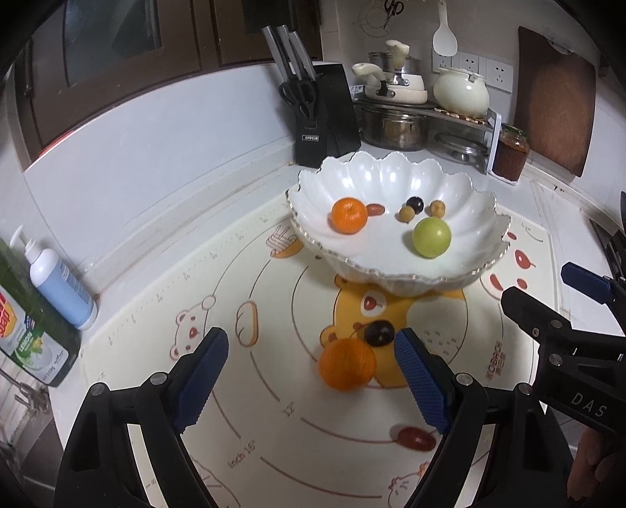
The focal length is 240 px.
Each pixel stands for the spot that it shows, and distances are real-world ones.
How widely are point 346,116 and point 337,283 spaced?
0.40 metres

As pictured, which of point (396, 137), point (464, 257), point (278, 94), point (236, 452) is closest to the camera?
point (236, 452)

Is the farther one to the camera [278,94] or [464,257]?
[278,94]

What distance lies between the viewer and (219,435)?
0.16 m

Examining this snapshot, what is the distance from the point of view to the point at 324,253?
21.3cm

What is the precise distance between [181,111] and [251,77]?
16.4cm

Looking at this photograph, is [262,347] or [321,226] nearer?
[262,347]

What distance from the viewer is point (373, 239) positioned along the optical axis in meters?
0.30

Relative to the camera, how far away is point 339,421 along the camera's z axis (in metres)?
0.17

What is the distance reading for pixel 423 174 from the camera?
0.35 metres

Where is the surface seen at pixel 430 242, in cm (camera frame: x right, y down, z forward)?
(13.9, -2.7, 25.1)

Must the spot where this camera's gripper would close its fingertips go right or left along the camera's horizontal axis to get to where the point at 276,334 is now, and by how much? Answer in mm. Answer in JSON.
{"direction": "left", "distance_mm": 33}

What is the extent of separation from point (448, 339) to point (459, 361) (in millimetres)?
26

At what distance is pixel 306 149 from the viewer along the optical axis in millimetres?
479

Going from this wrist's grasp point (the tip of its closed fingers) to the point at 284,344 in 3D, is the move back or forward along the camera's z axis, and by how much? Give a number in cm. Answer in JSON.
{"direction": "forward", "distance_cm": 9.1}

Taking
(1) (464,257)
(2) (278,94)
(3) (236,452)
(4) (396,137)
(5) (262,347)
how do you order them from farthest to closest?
(4) (396,137), (2) (278,94), (1) (464,257), (5) (262,347), (3) (236,452)

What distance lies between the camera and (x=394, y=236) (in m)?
0.30

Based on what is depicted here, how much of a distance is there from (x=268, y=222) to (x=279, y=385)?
0.24 meters

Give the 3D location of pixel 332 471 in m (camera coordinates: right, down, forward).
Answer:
(0.017, 0.159, 0.135)

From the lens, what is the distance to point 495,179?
1.475 feet

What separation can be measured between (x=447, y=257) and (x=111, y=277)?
50.6cm

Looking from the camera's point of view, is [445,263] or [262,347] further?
[445,263]

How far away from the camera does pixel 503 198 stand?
38.5 centimetres

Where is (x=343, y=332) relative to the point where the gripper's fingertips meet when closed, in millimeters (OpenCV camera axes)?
(33, 30, 94)

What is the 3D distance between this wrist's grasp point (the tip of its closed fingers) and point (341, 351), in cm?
5.9

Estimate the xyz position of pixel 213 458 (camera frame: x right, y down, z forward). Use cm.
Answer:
(-8.2, 16.3, 14.3)

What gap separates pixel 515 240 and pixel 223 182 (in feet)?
1.76
